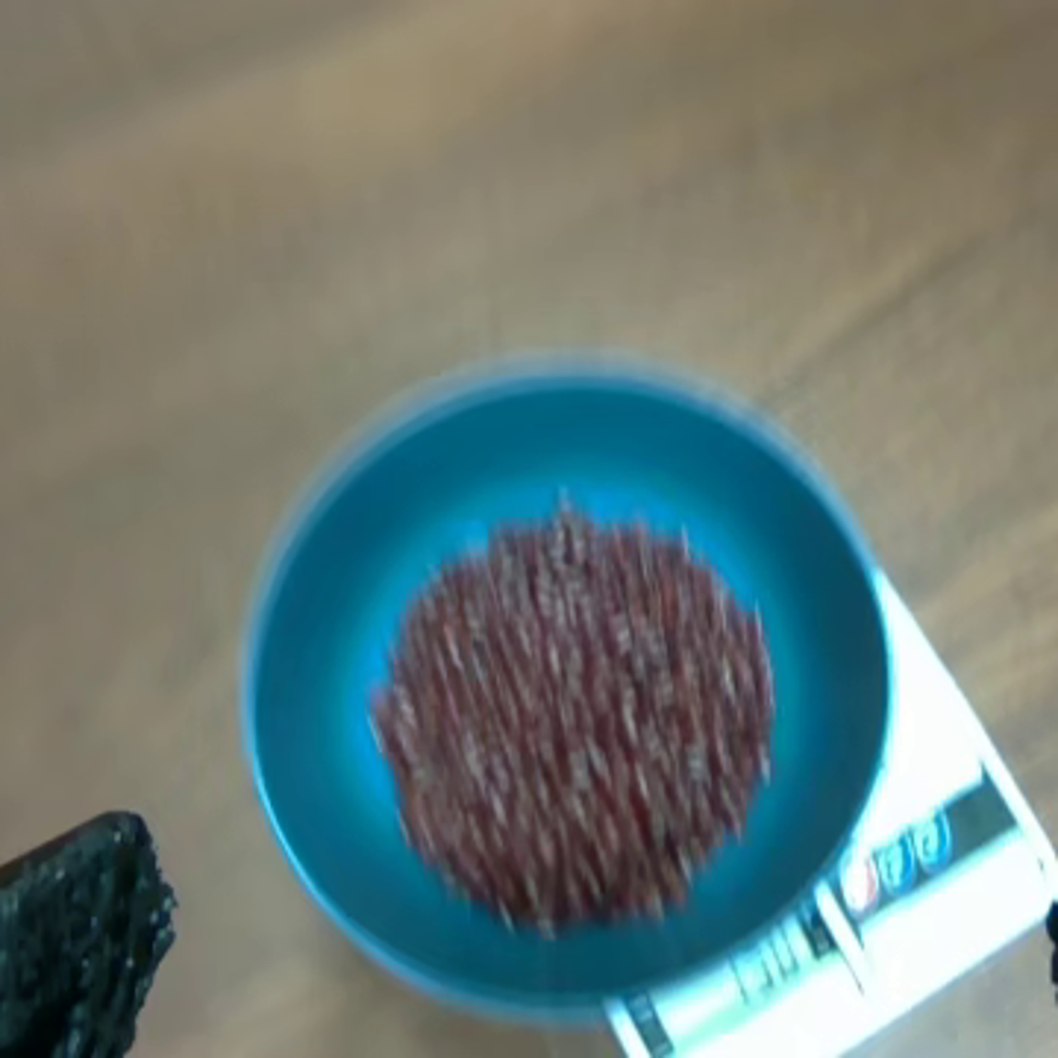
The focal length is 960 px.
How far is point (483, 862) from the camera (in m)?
0.278
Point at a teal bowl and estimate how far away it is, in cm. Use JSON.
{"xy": [618, 442], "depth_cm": 30.1}
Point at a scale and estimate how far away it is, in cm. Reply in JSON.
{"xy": [938, 891], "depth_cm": 30.9}
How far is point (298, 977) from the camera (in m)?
0.310
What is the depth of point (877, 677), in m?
0.258
